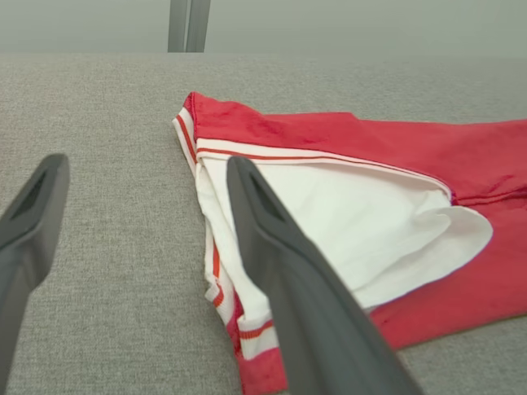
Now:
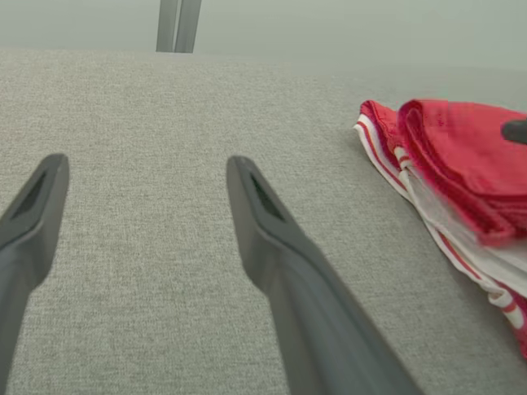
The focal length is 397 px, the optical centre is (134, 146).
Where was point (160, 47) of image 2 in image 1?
[171, 47]
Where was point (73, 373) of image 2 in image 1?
[103, 344]
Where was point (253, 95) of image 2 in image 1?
[264, 90]
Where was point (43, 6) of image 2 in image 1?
[57, 14]
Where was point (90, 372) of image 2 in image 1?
[119, 343]
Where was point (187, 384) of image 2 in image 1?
[208, 352]
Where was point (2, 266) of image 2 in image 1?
on the gripper
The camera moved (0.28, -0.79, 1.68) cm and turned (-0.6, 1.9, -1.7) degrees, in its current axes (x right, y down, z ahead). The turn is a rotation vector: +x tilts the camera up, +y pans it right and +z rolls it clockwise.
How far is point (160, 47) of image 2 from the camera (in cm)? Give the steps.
In image 1: (171, 47)
Lens distortion: small
With the camera's turn undone = (171, 47) rotated by (0.6, -1.9, 1.7) degrees = (161, 44)
Shift in y = 44 - 47 = -3 px, too small to triangulate
Depth ≈ 79.5 cm
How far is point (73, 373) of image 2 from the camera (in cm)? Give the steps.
In image 1: (103, 344)
Lens distortion: small
With the camera's turn undone = (103, 344) rotated by (0.6, -1.9, 1.7) degrees = (84, 338)
Shift in y = 338 - 373 = -35 px
Pixels from centre = 338 - 146 = 192 px
Depth = (focal length · move down - pixels from centre · move ahead) / shift = (397 · (-0.79) - 192 · 1.68) / (-35) = (-313.63 - 322.56) / (-35) = -636.19 / (-35) = 18.2 cm
